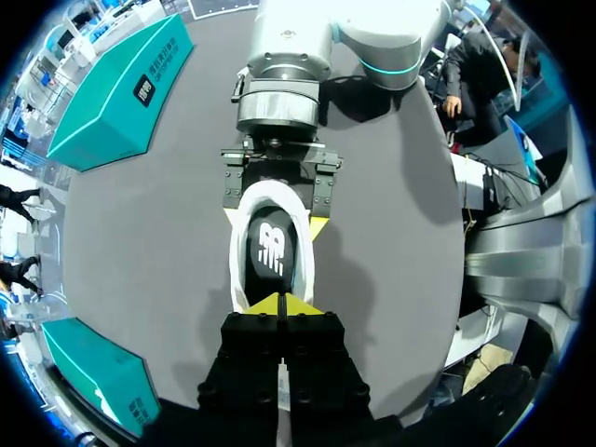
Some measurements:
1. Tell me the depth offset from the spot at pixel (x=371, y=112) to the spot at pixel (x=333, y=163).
Just about -106 millimetres.
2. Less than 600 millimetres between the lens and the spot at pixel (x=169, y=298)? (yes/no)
Yes.
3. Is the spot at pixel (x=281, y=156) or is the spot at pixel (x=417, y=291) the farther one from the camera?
The spot at pixel (x=417, y=291), by depth.
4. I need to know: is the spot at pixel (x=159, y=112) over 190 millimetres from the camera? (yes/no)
Yes.
